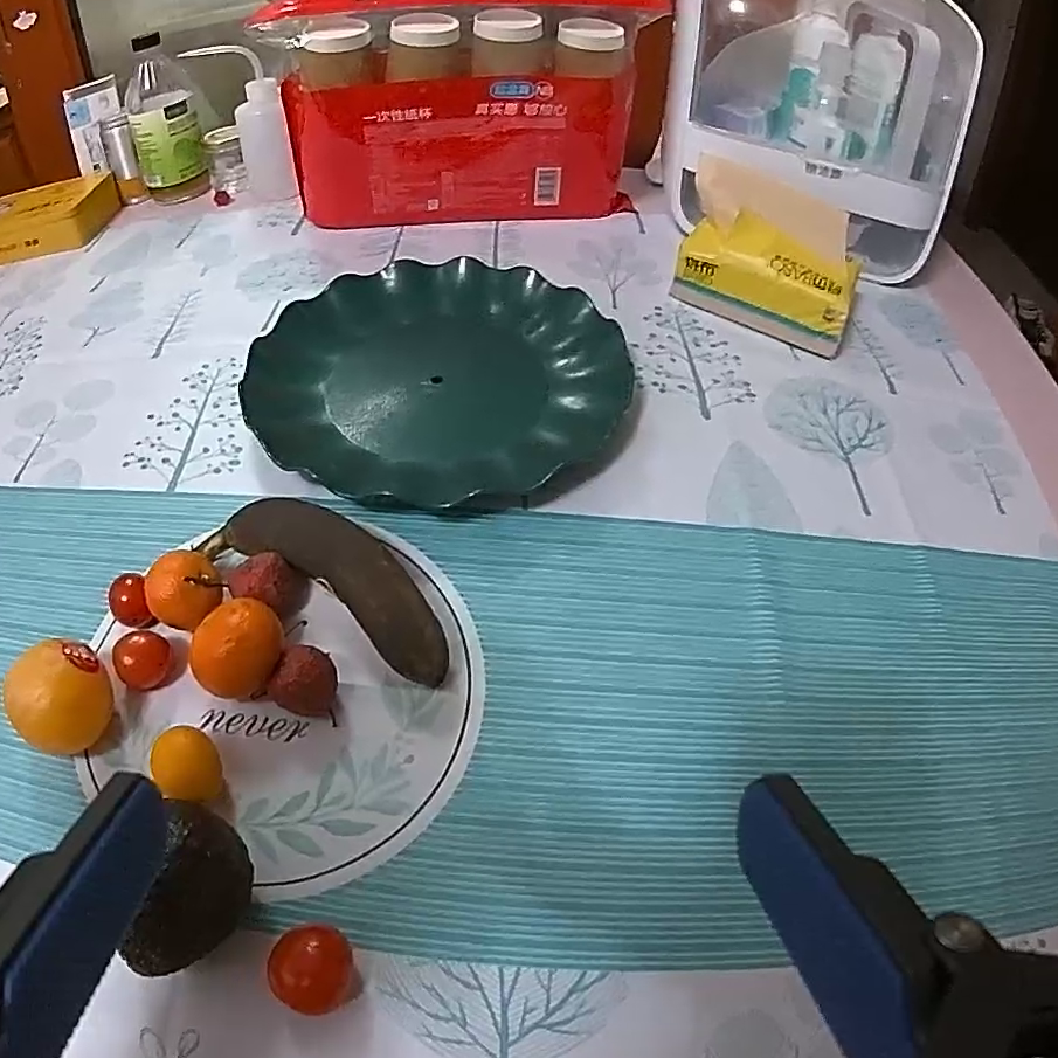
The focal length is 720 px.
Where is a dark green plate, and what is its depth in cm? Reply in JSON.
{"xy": [413, 384], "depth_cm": 43.8}
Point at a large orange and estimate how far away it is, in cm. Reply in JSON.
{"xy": [237, 643], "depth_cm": 29.8}
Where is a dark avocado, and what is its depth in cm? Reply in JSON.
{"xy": [199, 896], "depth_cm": 22.4}
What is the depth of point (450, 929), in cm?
25.9
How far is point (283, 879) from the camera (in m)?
0.272
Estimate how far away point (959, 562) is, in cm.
35.0
